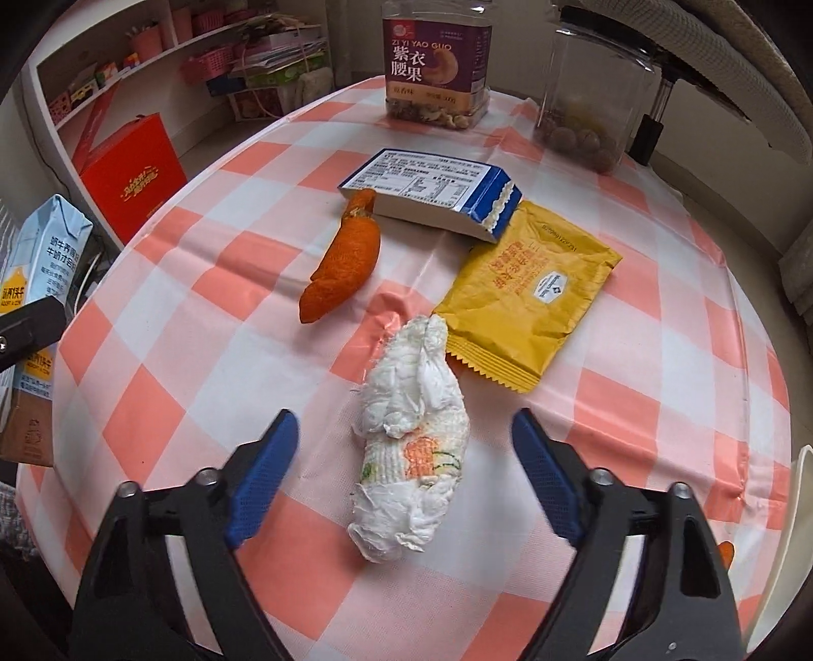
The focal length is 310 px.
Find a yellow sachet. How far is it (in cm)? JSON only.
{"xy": [529, 289], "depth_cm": 15.3}
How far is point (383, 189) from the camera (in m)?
0.172
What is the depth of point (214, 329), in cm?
15.0
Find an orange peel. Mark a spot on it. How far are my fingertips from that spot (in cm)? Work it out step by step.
Where the fingertips would meet: pixel (409, 418), depth ~ 12.9 cm
Orange peel: pixel (346, 264), depth ~ 14.1 cm
Forward = object depth - fingertip depth = 14.1 - 12.9 = 1.2 cm
Right of the fingertips ~ -2.9 cm
Down from the fingertips ~ -6.8 cm
Total distance = sqrt(forward**2 + right**2 + down**2) = sqrt(1.2**2 + (-2.9)**2 + (-6.8)**2) = 7.5 cm
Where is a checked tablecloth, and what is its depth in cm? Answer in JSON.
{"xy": [661, 407], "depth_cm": 12.5}
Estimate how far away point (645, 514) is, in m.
0.054
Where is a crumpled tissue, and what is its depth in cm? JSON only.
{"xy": [412, 448], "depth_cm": 9.8}
